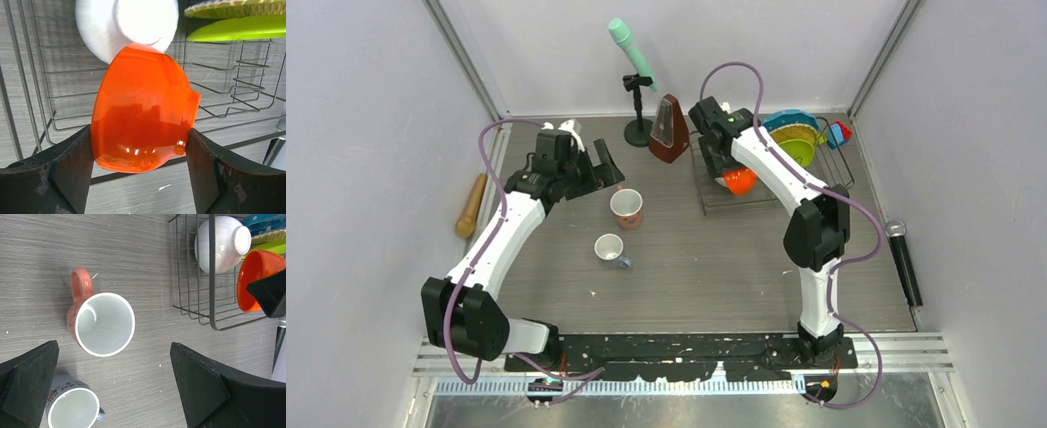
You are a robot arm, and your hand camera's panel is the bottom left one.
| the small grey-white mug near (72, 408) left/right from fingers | 59 millimeters to the left. |
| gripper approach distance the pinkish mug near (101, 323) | 125 millimeters. |
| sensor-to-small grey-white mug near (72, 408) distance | 267 millimeters. |
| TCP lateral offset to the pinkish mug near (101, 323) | 22 millimeters to the left. |
